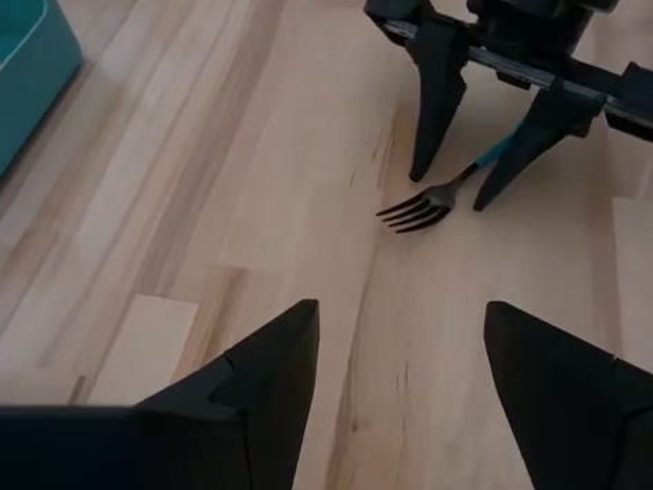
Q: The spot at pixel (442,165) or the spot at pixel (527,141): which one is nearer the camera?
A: the spot at pixel (527,141)
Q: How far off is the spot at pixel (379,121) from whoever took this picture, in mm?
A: ~309 mm
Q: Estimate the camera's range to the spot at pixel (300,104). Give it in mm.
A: ~329 mm
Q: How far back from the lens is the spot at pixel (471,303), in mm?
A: ~239 mm
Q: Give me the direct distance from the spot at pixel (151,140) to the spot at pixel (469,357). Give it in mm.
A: ~264 mm
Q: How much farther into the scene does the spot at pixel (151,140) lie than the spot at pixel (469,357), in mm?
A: ~109 mm
